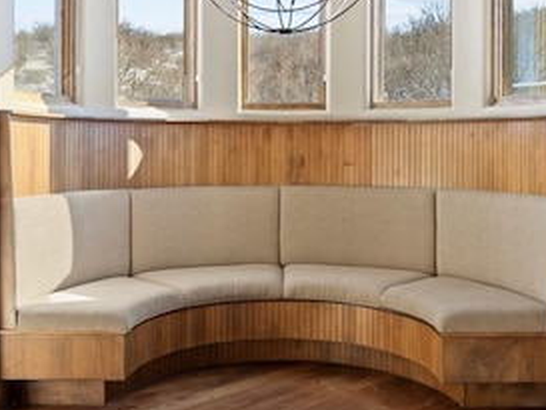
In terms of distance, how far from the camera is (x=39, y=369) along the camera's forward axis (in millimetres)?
3463

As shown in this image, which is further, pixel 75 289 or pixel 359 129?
pixel 359 129

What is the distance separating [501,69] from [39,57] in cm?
265

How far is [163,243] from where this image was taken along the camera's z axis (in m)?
4.37

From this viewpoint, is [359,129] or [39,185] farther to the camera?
[359,129]

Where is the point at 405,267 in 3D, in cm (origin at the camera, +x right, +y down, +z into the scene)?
(81, 37, 435)

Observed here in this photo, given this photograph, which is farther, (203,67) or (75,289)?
(203,67)

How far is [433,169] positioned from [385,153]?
1.12 feet

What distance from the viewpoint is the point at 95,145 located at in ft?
13.6

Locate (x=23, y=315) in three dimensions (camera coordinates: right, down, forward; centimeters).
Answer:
(-120, 52, 347)

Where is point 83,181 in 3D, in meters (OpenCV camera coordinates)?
(-1.10, -0.15, 4.10)

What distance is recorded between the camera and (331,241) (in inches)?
178

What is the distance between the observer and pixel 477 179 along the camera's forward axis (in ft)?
13.4

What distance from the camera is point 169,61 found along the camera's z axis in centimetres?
460

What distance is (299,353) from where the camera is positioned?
4.36 metres

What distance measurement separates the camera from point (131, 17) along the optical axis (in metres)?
4.41

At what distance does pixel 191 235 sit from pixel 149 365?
2.79 ft

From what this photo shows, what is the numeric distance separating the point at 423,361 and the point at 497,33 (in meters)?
1.92

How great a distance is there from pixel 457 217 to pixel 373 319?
0.78m

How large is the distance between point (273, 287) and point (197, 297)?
456 mm

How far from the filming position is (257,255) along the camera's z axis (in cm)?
459
